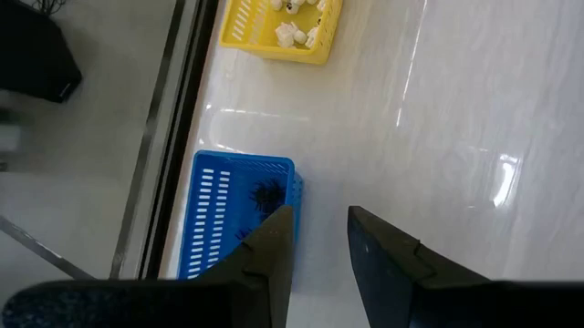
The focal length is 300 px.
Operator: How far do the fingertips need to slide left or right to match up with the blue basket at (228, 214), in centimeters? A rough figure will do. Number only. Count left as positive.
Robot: 9
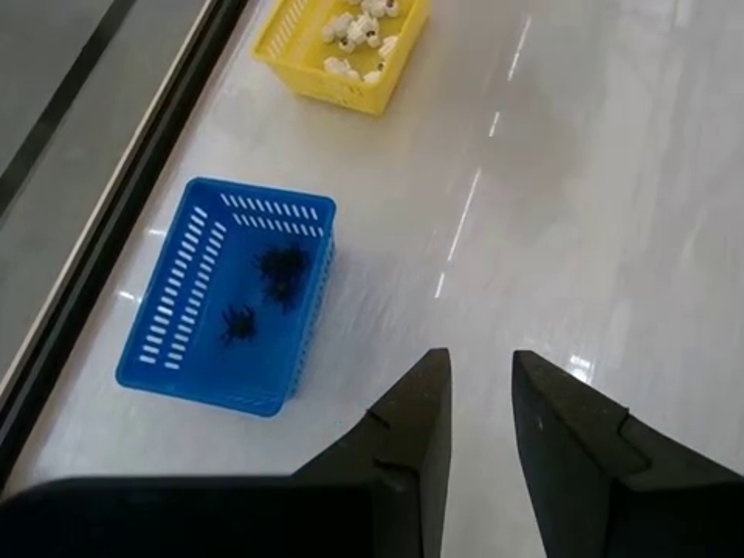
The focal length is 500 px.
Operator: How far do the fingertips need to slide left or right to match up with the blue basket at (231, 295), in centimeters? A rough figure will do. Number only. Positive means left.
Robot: 17
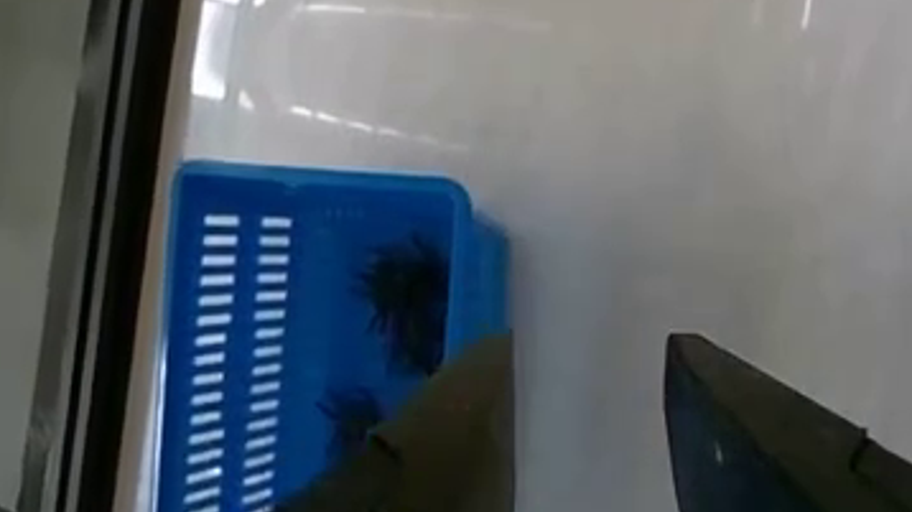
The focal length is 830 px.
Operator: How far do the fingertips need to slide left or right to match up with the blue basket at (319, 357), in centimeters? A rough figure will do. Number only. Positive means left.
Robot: 9
